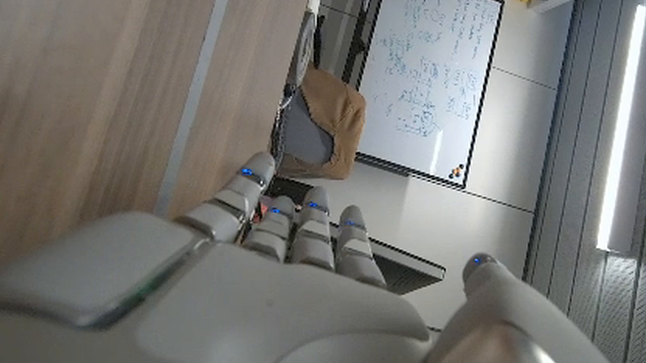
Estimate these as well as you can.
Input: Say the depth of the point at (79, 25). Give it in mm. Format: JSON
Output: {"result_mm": 157}
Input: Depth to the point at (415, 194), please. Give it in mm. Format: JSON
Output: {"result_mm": 2260}
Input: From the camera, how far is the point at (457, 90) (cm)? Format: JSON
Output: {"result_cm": 199.0}
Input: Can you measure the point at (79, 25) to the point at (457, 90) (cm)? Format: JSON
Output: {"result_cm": 210.3}
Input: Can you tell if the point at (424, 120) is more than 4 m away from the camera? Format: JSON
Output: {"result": false}
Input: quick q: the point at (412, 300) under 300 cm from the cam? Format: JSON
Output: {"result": true}
